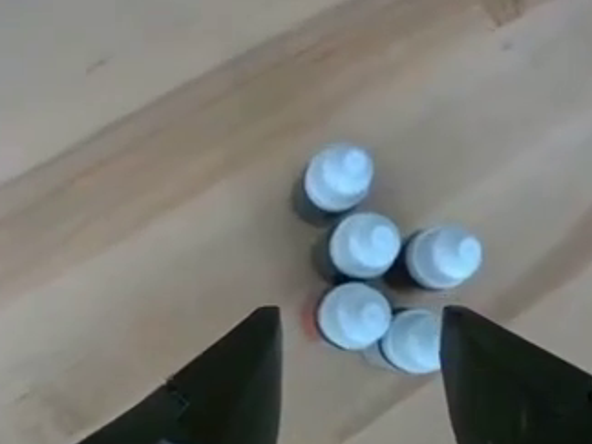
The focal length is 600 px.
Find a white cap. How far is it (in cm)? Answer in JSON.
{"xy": [353, 313], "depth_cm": 15.3}
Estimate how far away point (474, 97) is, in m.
0.212
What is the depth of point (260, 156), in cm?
19.4
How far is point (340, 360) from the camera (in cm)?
18.9
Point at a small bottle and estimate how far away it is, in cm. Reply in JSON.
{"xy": [359, 249], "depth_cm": 15.6}
